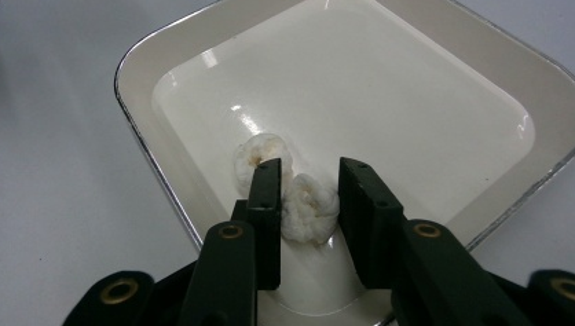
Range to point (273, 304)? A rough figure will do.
About 4in from the camera.
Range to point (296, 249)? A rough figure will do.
About 4in from the camera.
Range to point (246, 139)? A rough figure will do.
About 5in from the camera.
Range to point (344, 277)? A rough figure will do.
About 4in from the camera.
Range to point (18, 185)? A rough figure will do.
About 5in from the camera.
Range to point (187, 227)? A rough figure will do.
About 4in from the camera.
